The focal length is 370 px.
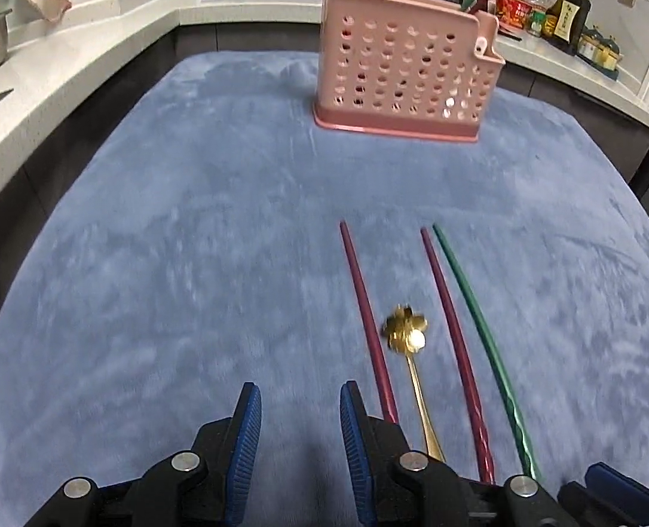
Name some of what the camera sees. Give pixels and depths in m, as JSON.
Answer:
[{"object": "gold flower-bowl spoon", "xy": [409, 340], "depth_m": 0.205}, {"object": "mat", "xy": [178, 266], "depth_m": 0.235}, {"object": "green chopstick", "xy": [489, 343], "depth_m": 0.217}, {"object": "pink perforated utensil holder", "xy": [403, 71], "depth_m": 0.313}]

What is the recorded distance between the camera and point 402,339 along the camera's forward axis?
0.21m

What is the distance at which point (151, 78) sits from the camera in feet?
1.84

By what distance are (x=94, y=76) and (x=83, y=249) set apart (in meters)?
0.29

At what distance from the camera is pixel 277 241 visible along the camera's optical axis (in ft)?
0.84

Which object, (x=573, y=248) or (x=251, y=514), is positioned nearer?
(x=251, y=514)

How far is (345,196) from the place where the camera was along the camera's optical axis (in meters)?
0.29

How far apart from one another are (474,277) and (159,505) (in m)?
0.25

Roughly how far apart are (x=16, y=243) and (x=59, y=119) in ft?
0.49

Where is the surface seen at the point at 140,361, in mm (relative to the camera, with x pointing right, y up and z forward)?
(-107, -55, 189)

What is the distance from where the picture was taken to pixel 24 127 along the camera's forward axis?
25.8 centimetres

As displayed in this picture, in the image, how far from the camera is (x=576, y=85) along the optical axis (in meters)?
0.67

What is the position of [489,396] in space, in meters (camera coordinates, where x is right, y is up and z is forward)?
(0.101, -0.078, 0.196)

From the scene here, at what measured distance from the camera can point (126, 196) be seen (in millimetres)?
275

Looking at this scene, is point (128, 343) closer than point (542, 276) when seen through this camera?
Yes

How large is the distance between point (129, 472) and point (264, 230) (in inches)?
7.18

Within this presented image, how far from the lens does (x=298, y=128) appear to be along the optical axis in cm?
35.7
